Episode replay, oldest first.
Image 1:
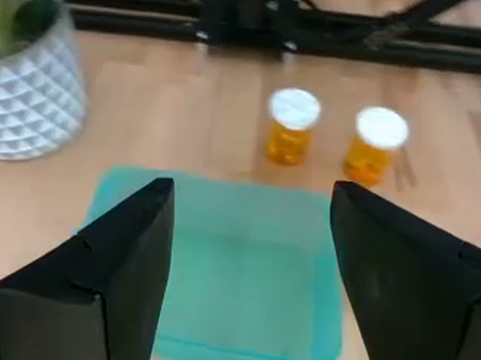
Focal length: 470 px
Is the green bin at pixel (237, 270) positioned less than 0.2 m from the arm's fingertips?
no
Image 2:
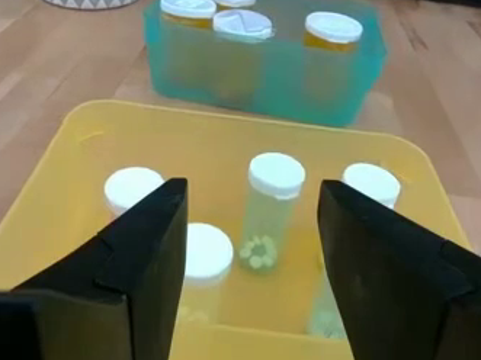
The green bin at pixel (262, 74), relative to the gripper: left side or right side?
Going by the photo, right.
